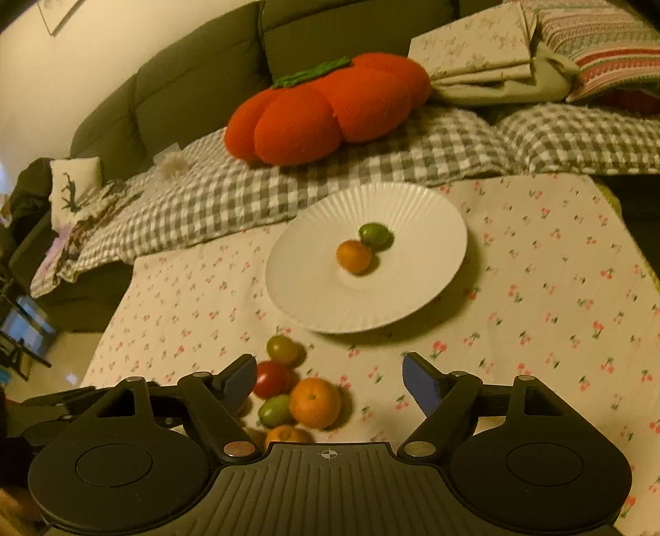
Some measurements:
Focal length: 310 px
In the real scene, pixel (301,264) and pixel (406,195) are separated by 14.7 cm, point to point.
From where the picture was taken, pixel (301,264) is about 34.6 cm away.
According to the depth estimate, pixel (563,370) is 18.9 cm from the camera.
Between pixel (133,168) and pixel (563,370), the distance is 136.6 cm.
